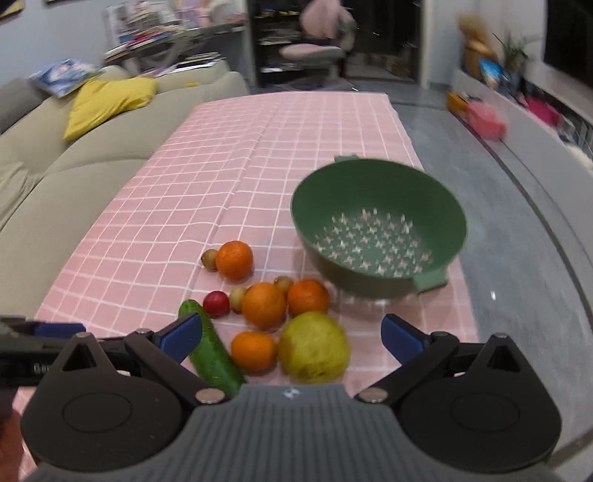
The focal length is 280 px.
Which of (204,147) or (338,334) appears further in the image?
(204,147)

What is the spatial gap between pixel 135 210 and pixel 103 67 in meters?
1.645

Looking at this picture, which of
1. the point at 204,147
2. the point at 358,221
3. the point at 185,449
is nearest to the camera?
the point at 185,449

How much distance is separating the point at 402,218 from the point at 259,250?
19.9 centimetres

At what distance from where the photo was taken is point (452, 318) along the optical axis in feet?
0.878

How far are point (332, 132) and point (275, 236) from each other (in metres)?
0.343

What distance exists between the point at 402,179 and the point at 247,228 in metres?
0.224

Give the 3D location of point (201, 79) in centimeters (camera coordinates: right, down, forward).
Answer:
(-46.5, -85.7, 115.0)

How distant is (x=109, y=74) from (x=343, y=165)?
1581 millimetres

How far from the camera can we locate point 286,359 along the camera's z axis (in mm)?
214

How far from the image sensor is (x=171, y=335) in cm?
9.7

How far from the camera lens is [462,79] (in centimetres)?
176.5

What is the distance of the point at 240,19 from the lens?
1.778 metres

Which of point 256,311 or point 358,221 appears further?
point 358,221

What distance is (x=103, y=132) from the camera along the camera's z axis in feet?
2.644

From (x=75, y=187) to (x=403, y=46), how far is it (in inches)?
154.69

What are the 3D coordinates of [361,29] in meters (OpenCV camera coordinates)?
(0.867, -2.835, 2.662)

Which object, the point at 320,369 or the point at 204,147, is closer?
the point at 320,369

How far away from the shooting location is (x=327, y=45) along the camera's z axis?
1776 mm

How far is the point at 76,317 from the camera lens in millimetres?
301

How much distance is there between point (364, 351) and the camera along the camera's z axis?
0.257m

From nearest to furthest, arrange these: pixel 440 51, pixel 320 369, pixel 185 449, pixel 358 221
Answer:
pixel 185 449 < pixel 320 369 < pixel 358 221 < pixel 440 51

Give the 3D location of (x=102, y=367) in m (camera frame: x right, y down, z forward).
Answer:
(-0.053, 0.033, 0.058)
